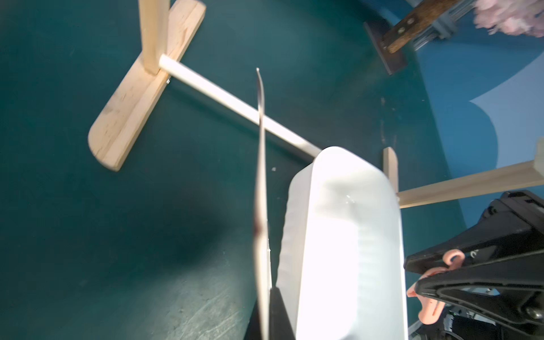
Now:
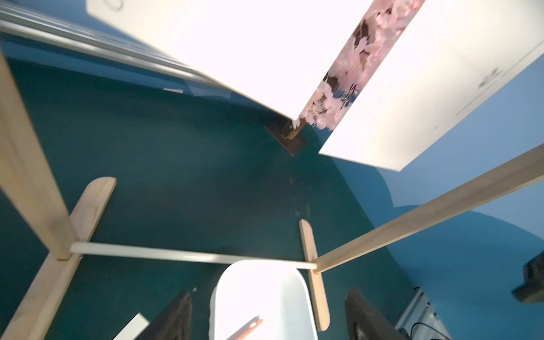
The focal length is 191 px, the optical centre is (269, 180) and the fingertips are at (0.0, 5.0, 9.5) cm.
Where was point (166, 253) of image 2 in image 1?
[256, 113]
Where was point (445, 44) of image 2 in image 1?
out of view
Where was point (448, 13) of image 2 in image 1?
out of view
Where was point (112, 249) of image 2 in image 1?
[202, 82]
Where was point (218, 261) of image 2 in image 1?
[305, 148]
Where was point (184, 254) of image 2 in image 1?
[273, 123]
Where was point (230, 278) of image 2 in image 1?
[324, 161]
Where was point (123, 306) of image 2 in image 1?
[206, 152]
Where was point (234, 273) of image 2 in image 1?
[328, 157]
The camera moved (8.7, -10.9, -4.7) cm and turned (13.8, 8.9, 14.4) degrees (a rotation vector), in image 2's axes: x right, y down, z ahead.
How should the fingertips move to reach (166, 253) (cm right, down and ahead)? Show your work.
Same point in image 1: (256, 113)
Lens distortion: small, but non-square pixels can throw off triangulation
Estimated depth ~ 27.9 cm
Right of the camera ~ -15.0 cm
Down from the camera ~ 9.9 cm
Offset = (right, down, depth) - fingertips = (-15.0, 9.9, 27.9) - (0.0, 5.0, 9.5) = (-15.0, 4.9, 18.4) cm
If I closed now, would that point be between the fingertips? no
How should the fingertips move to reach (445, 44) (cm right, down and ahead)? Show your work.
Same point in image 1: out of view, so can't triangulate
Estimated depth ~ 11.4 cm
Right of the camera ~ 10.6 cm
Down from the camera ~ -7.7 cm
Offset = (right, down, depth) - fingertips = (10.6, -7.7, 11.4) - (0.0, 5.0, 9.5) = (10.6, -12.7, 1.9) cm
If I closed now, would that point be between the fingertips? no
